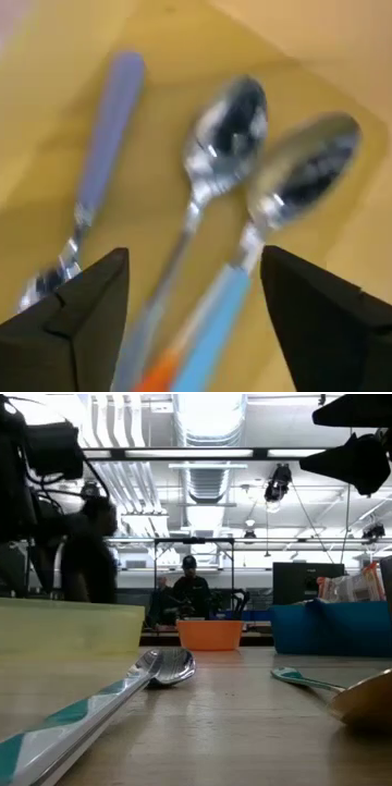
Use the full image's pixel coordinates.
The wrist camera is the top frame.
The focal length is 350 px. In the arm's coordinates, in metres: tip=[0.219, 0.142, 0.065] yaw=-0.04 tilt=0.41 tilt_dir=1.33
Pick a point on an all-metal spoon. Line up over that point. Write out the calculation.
All-metal spoon: pixel (221, 126)
Going straight down, the gripper lands at: (171, 243)
Offset right in the image ≈ 0.023 m
Offset up in the image ≈ 0.059 m
Image right, in the arm's axes = (cos(yaw), sin(yaw)) = (cos(-0.04), sin(-0.04)) = (0.999, -0.040)
Image up, in the arm's axes = (-sin(yaw), cos(yaw)) = (0.040, 0.999)
Move = offset right × image right + offset up × image up = 0.023 × (0.999, -0.040) + 0.059 × (0.040, 0.999) = (0.025, 0.058) m
New position = tip + move = (0.219, 0.142) + (0.025, 0.058) = (0.244, 0.200) m
Distance to move = √(0.025² + 0.058²) = 0.063 m
Lined up already (within 0.02 m)? 0.063 ≥ 0.02, so no
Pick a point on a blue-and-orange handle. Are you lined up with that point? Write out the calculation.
Blue-and-orange handle: pixel (214, 328)
Going straight down, the gripper lands at: (171, 243)
Offset right in the image ≈ 0.023 m
Offset up in the image ≈ -0.044 m
Image right, in the arm's axes = (cos(yaw), sin(yaw)) = (cos(-0.04), sin(-0.04)) = (0.999, -0.040)
Image up, in the arm's axes = (-sin(yaw), cos(yaw)) = (0.040, 0.999)
Move = offset right × image right + offset up × image up = 0.023 × (0.999, -0.040) + (-0.044) × (0.040, 0.999) = (0.021, -0.045) m
New position = tip + move = (0.219, 0.142) + (0.021, -0.045) = (0.240, 0.097) m
Distance to move = √(0.021² + (-0.045)²) = 0.050 m
Lined up (within 0.02 m)? 0.050 ≥ 0.02, so no
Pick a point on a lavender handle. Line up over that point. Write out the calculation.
Lavender handle: pixel (98, 143)
Going straight down, the gripper lands at: (171, 243)
Offset right in the image ≈ -0.038 m
Offset up in the image ≈ 0.052 m
Image right, in the arm's axes = (cos(yaw), sin(yaw)) = (cos(-0.04), sin(-0.04)) = (0.999, -0.040)
Image up, in the arm's axes = (-sin(yaw), cos(yaw)) = (0.040, 0.999)
Move = offset right × image right + offset up × image up = -0.038 × (0.999, -0.040) + 0.052 × (0.040, 0.999) = (-0.036, 0.053) m
New position = tip + move = (0.219, 0.142) + (-0.036, 0.053) = (0.183, 0.195) m
Distance to move = √((-0.036)² + 0.053²) = 0.064 m
Lined up already (within 0.02 m)? 0.064 ≥ 0.02, so no
